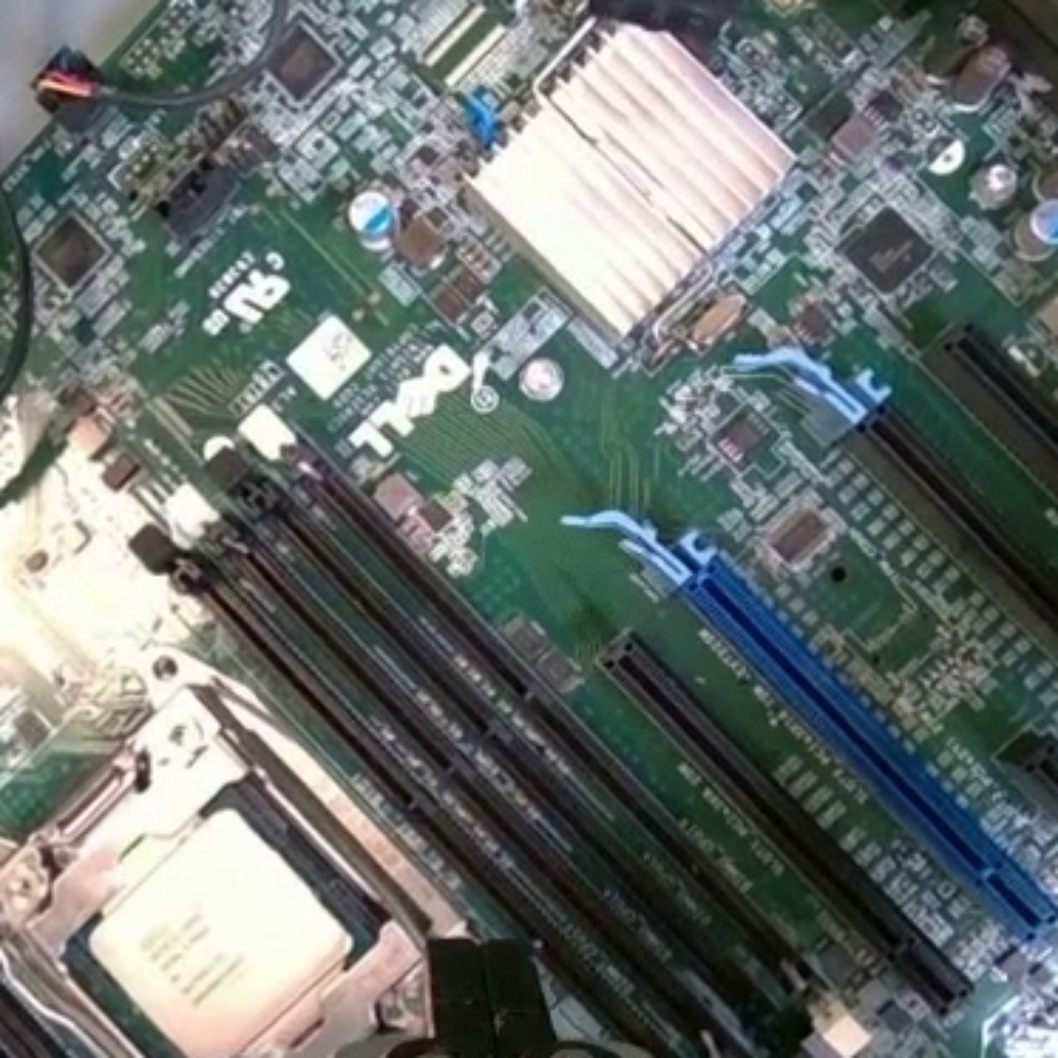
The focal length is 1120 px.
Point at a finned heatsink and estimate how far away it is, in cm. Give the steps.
Position in the image: (633, 168)
Edges: (536, 263), (717, 82)
Size in pixels = sqrt((717 - 536)^2 + (263 - 82)^2) = 256 px
True size: about 4.4 cm
Depth = focal length * true size / size in pixels = 1120 * 4.4 / 256 = 19.2 cm
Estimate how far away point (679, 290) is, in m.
0.206
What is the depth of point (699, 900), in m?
0.210
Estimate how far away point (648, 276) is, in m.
0.199
